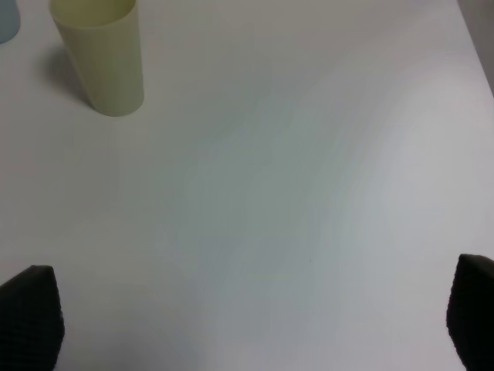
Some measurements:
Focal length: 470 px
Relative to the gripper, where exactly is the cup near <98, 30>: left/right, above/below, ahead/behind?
110 millimeters to the left, 43 millimeters up and 291 millimeters forward to get there.
